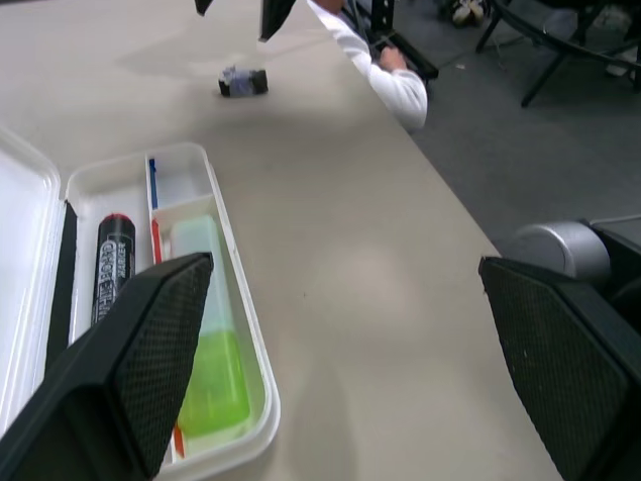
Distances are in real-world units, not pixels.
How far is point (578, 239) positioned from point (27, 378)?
38.9 centimetres

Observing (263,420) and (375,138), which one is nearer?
(263,420)

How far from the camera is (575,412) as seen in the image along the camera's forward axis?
66mm

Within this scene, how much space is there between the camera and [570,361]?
0.221 ft

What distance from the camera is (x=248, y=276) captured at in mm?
206

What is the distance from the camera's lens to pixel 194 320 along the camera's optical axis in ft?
0.293

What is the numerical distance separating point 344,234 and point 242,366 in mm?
93

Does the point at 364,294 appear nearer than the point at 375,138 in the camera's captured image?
Yes

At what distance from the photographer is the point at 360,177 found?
259mm

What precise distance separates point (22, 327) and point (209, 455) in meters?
0.094

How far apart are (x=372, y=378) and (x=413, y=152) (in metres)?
0.167

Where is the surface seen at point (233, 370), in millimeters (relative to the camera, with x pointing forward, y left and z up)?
(157, 34, -52)

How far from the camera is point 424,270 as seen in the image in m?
0.203

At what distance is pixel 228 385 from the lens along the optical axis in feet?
0.500

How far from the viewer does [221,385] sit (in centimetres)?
15.1

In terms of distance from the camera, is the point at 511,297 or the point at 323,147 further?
the point at 323,147

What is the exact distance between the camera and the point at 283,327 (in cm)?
18.5

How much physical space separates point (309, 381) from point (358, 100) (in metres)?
0.242

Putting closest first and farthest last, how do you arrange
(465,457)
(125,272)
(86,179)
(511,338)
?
(511,338) → (465,457) → (125,272) → (86,179)

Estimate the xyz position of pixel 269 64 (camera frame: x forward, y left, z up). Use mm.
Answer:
(383, 50, 170)

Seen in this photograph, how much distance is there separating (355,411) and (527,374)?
0.301ft

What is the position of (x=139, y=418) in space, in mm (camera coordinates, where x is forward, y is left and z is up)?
(63, 29, -29)

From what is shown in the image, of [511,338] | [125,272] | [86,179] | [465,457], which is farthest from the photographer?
[86,179]
